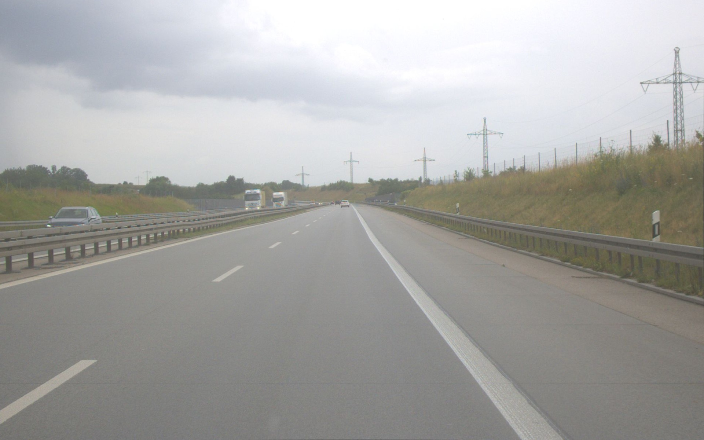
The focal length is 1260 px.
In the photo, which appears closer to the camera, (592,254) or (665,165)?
(592,254)

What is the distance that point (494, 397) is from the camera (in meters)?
9.72

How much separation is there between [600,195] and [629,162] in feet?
5.55

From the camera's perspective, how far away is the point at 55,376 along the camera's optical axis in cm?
1086

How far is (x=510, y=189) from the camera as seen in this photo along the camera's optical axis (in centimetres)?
7158

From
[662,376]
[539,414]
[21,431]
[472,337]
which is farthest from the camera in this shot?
[472,337]

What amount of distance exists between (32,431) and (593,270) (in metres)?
20.7

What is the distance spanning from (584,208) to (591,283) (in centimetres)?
1892

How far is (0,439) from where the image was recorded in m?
7.91

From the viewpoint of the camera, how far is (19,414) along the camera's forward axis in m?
8.98

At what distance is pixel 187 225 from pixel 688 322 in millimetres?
39069

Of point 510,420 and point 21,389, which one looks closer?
point 510,420

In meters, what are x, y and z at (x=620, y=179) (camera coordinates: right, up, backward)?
(8.99, 1.19, -41.64)

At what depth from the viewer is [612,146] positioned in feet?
151

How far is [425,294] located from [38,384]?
35.4ft

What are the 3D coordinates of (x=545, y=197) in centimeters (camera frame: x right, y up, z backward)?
(873, 82, -5604)

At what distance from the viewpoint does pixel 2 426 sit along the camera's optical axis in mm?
8475

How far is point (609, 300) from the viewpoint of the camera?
19.3 metres

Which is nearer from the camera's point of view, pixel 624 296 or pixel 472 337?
pixel 472 337

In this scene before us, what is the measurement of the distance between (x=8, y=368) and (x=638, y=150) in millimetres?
35031

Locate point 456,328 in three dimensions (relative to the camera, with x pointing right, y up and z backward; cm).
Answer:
(129, -135, -1507)

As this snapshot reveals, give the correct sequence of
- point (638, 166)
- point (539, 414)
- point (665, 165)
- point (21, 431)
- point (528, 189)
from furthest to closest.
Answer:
point (528, 189), point (638, 166), point (665, 165), point (539, 414), point (21, 431)

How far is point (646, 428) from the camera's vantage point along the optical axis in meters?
8.56
